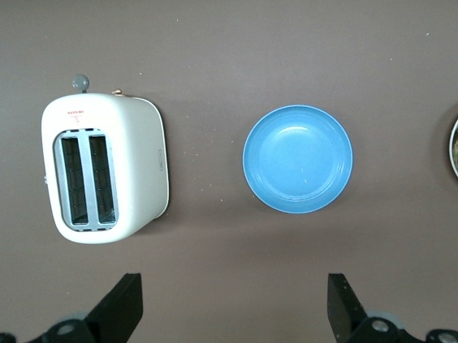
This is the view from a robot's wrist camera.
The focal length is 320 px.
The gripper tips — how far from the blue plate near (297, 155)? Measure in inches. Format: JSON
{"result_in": 17}
